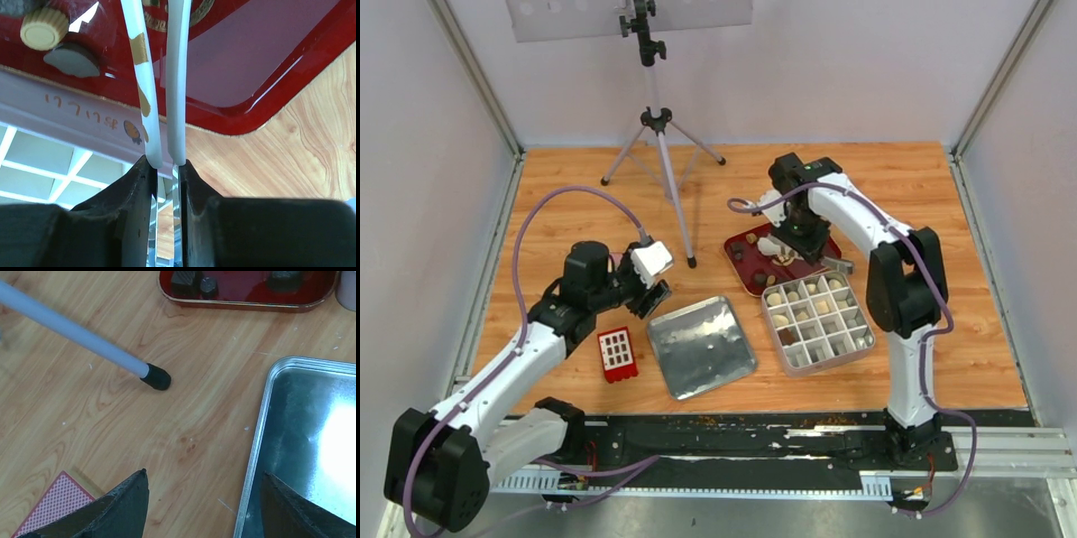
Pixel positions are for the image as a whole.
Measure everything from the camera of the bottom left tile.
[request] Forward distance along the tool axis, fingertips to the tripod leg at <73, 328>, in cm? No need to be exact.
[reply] 13
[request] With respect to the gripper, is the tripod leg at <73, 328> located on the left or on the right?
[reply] left
